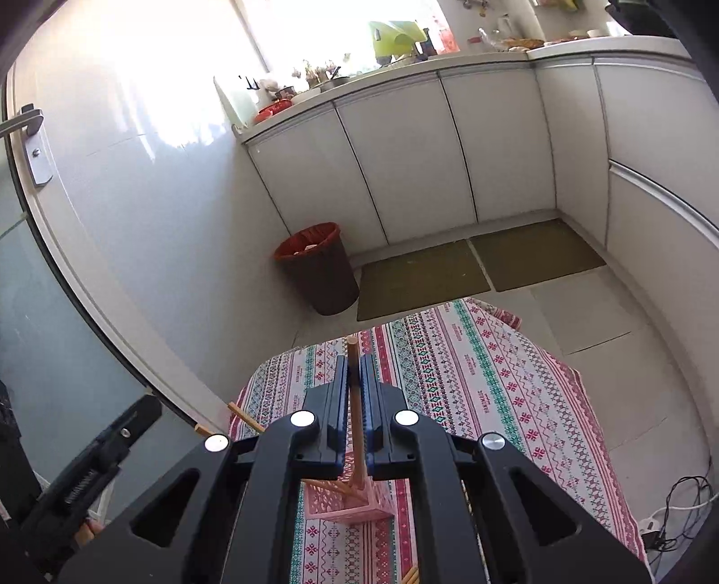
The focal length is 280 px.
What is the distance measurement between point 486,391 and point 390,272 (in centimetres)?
86.8

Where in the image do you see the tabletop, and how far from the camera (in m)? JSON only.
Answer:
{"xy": [494, 382], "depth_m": 0.368}

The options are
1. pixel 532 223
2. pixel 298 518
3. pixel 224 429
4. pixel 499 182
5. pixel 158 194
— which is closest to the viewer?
pixel 298 518

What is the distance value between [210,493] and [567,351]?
82.2 centimetres

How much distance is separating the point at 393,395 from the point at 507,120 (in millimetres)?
1138

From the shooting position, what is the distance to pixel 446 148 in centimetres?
89.7

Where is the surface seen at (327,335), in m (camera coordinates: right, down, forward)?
(-0.102, 0.144, 1.030)

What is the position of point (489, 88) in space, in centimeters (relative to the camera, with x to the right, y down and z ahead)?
(49.5, -76.8, 71.5)

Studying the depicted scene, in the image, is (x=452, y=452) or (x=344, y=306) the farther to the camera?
(x=344, y=306)

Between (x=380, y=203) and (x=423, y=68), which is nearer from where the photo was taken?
(x=423, y=68)

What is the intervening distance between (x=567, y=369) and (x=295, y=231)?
1.131 m

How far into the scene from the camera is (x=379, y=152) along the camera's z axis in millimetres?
942

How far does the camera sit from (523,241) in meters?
0.999

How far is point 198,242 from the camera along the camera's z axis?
2.227 feet

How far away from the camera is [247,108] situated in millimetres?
959

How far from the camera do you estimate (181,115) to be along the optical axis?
61.4 centimetres

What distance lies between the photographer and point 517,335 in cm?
41.0

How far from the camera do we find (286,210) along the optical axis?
113.4cm
